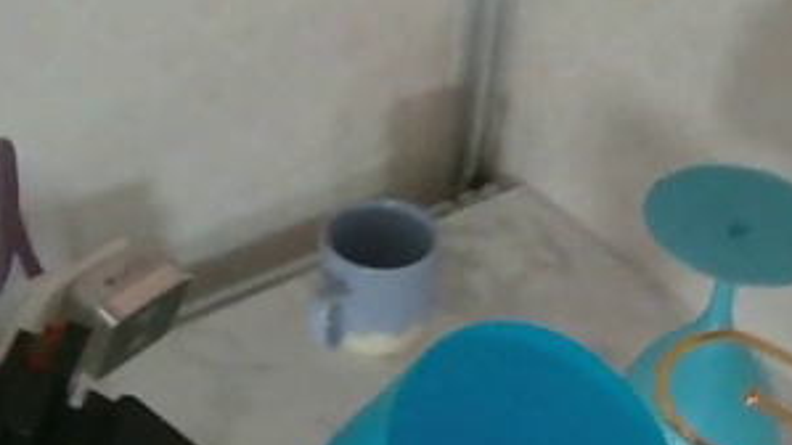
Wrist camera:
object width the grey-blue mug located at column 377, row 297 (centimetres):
8.8
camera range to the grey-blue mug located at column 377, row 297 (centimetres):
76.0
